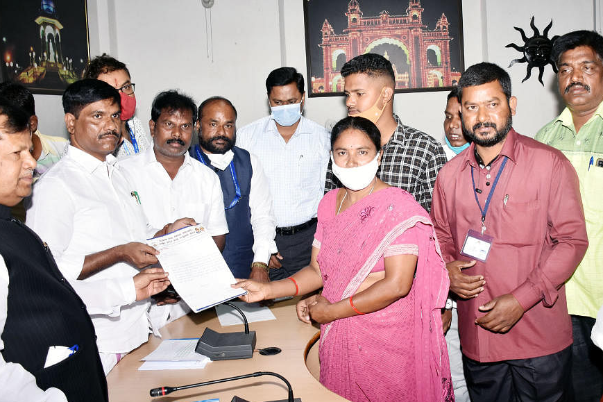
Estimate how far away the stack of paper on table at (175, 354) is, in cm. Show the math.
Edge pixels: (142, 360), (209, 358)
Real size ≈ 26.5 cm
Size in the image = √((209 − 142)² + (360 − 358)²) = 67 px
Focal length ≈ 510 px
Depth = focal length × real size ÷ size in the image = 510 × 26.5 ÷ 67 = 201.7 cm
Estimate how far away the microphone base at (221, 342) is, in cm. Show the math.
Edge pixels: (197, 343), (255, 347)
Real size ≈ 23.7 cm
Size in the image = √((255 − 197)² + (347 − 343)²) = 58 px
Depth = focal length × real size ÷ size in the image = 510 × 23.7 ÷ 58 = 208.4 cm
